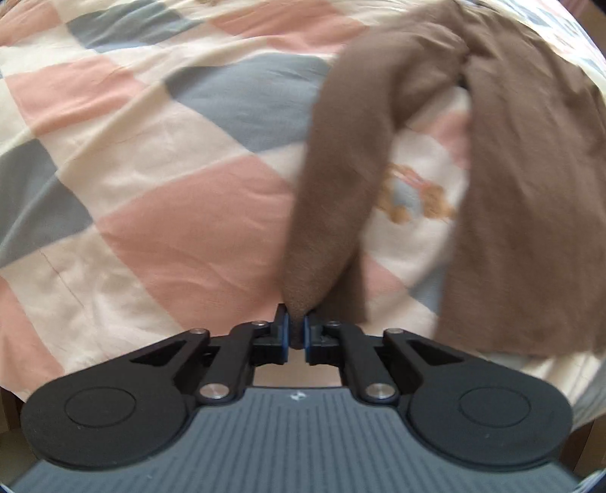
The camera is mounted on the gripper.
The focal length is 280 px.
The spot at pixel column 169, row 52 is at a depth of 23.5 cm.
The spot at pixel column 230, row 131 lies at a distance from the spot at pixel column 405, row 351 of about 19.0 cm.
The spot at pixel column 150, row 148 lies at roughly 19.4 cm from the camera.
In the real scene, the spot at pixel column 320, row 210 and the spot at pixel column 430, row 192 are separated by 10.8 cm, point to point.
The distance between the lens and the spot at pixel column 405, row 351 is 7.8 cm.
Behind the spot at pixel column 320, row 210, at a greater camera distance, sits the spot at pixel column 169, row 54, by 7.7 cm.
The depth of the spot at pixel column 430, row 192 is 20.6 cm.
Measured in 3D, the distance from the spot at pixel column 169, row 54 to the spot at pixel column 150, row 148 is 13.7 cm.
